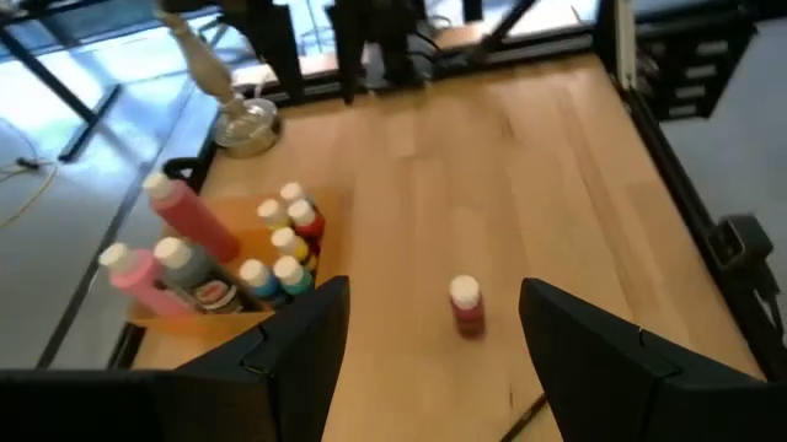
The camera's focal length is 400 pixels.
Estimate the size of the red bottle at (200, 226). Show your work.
Actual size: about 16.3 cm
Opposite edges: (149, 176), (232, 258)
Apparent size = sqrt((232 - 149)^2 + (258 - 176)^2) = 117 px
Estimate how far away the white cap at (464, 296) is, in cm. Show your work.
Actual size: about 3.2 cm
Opposite edges: (461, 275), (467, 309)
Apparent size = sqrt((467 - 461)^2 + (309 - 275)^2) = 35 px
Depth = focal length * actual size / apparent size = 400 * 3.2 / 35 = 36.6 cm
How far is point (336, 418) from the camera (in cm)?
43.0
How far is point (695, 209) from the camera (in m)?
0.481
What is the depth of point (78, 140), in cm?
255.0
